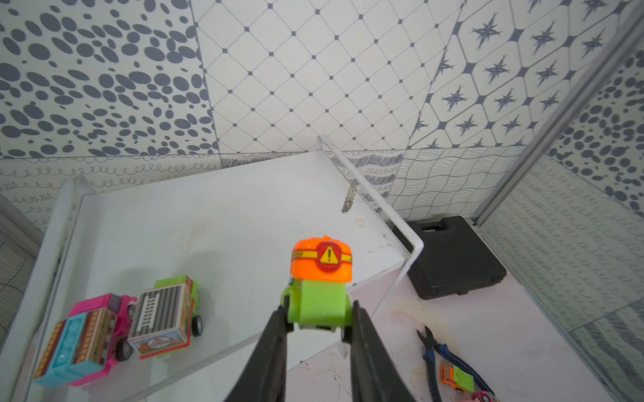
From this vantage point, how far off is the blue box located at 94,330? Give it in mm. Answer in JSON.
Answer:
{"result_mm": 130}
distance camera the orange-and-green plastic toy truck located at 321,268
Give it in mm. Answer in JSON.
Answer:
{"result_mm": 86}
Which is farther out, the striped box located at 166,314 or the spot at pixel 550,78? Answer in JSON.
Answer:
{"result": "spot at pixel 550,78"}
Estimate the real-world distance between the striped box located at 166,314 and the spot at pixel 174,253. Give it in mm. Answer in JSON.
Answer:
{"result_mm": 81}
What depth would a depth sensor at the camera report for the spot at pixel 175,211? Give it in mm. Answer in JSON.
Answer:
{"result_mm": 238}
How far away does the spot at pixel 330,165 sit from the point where this was shot? Give it in mm. Answer in JSON.
Answer:
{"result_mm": 327}
